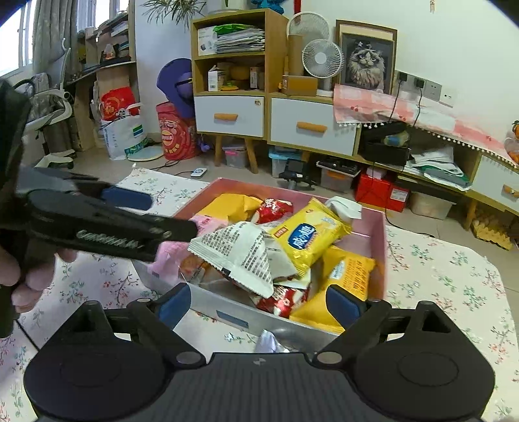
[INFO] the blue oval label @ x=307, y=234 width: 2.1 cm
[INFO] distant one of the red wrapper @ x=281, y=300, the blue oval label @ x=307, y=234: the blue oval label
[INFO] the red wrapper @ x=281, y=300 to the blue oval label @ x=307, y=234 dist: 7.5 cm
